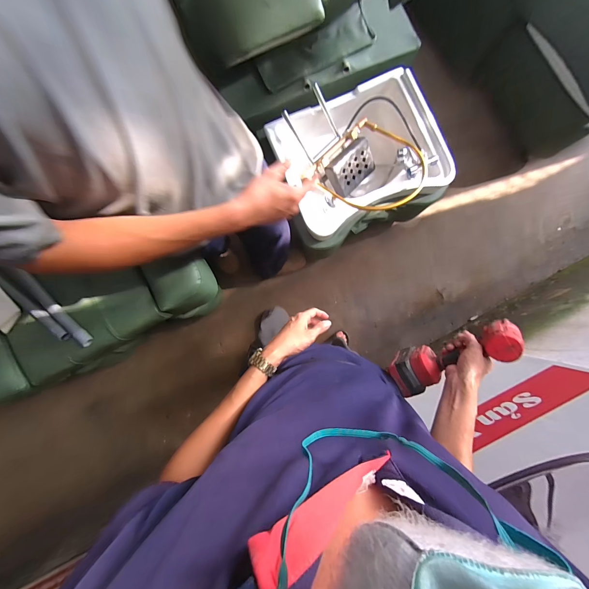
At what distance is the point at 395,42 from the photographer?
1.061 meters

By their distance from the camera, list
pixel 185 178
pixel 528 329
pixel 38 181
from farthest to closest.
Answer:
1. pixel 528 329
2. pixel 185 178
3. pixel 38 181

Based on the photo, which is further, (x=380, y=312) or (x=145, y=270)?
(x=380, y=312)

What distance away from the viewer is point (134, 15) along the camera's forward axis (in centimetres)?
30.2

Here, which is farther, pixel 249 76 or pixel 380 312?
pixel 380 312

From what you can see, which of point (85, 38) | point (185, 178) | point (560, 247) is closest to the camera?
point (85, 38)

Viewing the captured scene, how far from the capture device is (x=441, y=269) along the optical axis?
1406 millimetres

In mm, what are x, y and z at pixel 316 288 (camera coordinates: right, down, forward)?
(118, -29, 1434)

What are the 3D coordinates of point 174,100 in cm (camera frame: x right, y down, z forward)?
(-16.3, -26.6, 37.9)

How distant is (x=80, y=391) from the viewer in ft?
4.622

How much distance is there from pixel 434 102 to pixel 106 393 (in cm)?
240.1

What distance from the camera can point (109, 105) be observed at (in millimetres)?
311

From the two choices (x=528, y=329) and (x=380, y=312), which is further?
(x=380, y=312)

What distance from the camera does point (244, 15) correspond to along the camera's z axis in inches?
17.04

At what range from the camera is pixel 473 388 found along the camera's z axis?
0.480 m

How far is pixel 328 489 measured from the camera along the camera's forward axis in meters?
0.188

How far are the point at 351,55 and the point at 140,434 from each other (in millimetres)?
1907

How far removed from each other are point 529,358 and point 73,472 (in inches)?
77.90

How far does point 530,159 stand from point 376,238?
0.881 m

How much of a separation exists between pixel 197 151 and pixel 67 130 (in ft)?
0.605

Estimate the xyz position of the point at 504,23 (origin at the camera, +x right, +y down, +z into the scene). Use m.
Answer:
(0.900, -1.158, 1.141)

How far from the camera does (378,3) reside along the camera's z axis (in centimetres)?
99.5

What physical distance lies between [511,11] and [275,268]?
1.446m
